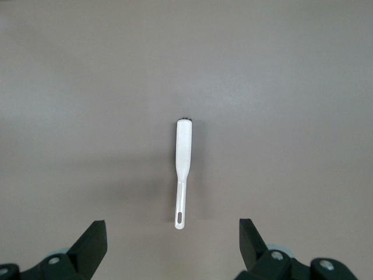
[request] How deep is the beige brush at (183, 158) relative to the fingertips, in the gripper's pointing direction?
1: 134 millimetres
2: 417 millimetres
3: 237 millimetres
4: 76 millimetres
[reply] 2
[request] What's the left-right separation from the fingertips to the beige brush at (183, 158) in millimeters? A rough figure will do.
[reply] 3 millimetres to the right
